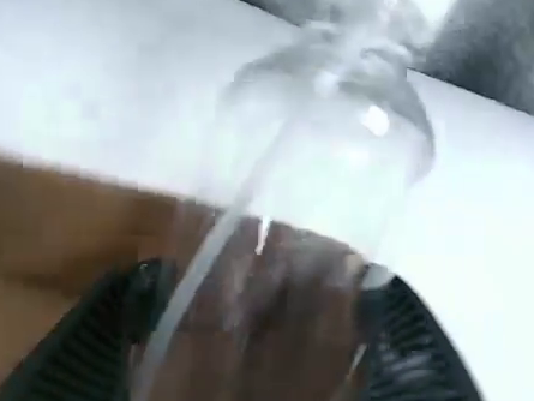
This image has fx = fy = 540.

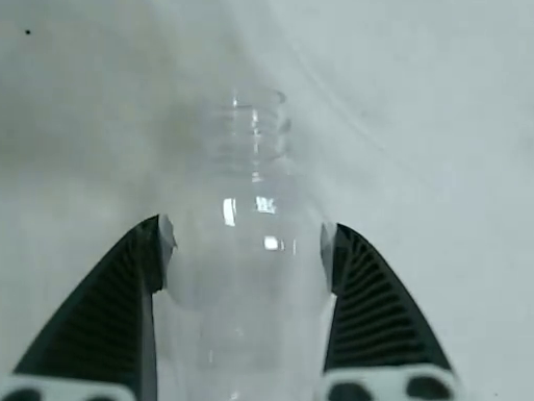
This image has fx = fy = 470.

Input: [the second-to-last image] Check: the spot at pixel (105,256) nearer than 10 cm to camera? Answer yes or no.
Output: no
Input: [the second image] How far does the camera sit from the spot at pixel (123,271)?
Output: 11.0 cm
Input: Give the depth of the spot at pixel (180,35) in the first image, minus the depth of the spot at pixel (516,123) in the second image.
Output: 10.0 cm
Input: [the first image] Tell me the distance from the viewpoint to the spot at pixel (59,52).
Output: 21.9 cm
